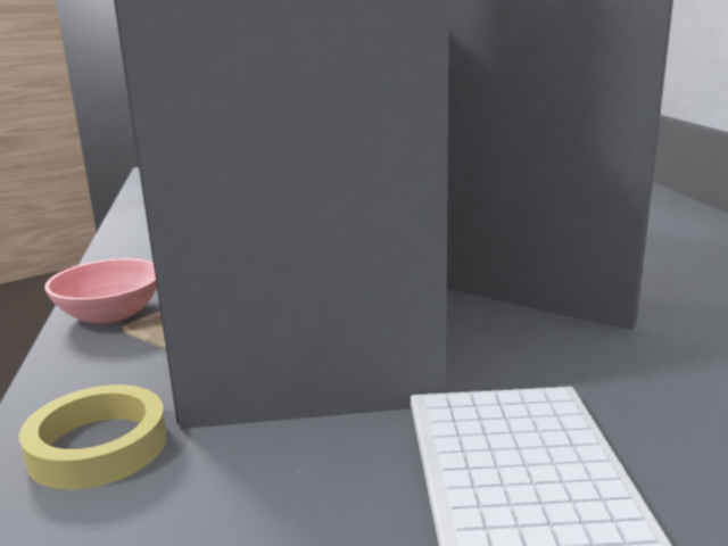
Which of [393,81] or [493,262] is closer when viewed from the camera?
[393,81]

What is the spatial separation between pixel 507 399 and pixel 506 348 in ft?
0.396

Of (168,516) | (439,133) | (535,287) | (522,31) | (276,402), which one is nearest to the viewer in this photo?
(168,516)

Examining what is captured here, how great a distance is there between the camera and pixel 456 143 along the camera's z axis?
73.5 centimetres

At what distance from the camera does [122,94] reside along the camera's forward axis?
197.6 centimetres

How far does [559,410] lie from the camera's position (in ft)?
1.752

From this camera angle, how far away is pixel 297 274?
523 millimetres

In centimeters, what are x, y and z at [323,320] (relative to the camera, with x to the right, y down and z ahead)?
(-3.0, 3.6, 53.8)

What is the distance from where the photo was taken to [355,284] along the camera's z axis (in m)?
0.531

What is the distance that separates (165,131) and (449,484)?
0.297 m

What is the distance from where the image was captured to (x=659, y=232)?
96.4 cm

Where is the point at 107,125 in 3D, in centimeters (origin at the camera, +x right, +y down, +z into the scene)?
(-71.7, -41.2, 199.7)

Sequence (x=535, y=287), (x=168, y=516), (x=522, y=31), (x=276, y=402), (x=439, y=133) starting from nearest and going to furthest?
(x=168, y=516) < (x=439, y=133) < (x=276, y=402) < (x=522, y=31) < (x=535, y=287)

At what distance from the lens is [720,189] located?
104.2 centimetres

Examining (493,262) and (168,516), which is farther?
(493,262)

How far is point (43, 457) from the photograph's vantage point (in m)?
0.487

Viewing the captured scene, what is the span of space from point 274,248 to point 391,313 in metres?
0.102

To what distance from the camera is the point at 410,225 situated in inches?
20.42

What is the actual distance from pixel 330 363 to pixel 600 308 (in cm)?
29.9

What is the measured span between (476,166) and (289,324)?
297 millimetres

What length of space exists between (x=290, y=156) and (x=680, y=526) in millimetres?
344

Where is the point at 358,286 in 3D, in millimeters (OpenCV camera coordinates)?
(-4, 10, 531)
